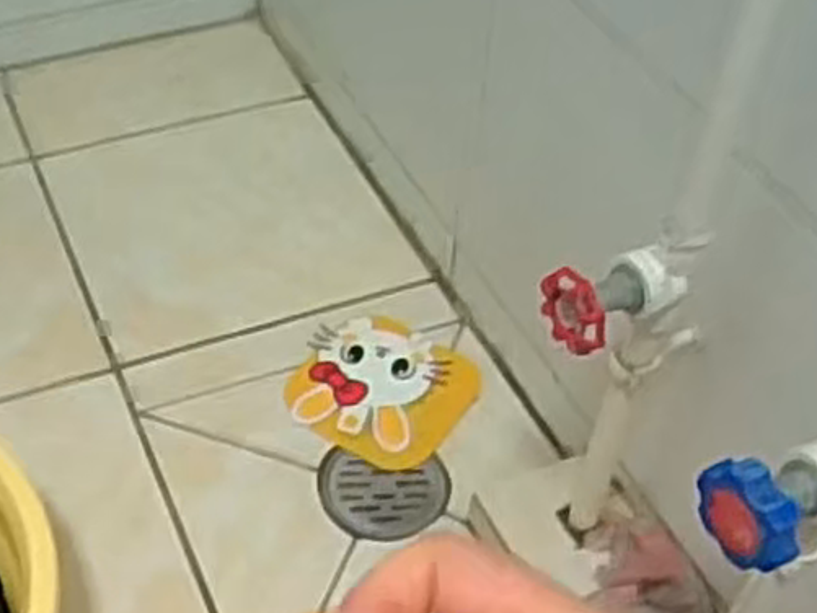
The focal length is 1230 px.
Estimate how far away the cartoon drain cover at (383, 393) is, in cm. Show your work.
Edges: (311, 347), (460, 421)
Actual size: about 14.3 cm
Size in the image = sqrt((460 - 311)^2 + (421 - 347)^2) = 166 px
Distance from the camera = focal length * actual size / size in the image = 1230 * 14.3 / 166 = 106.0 cm
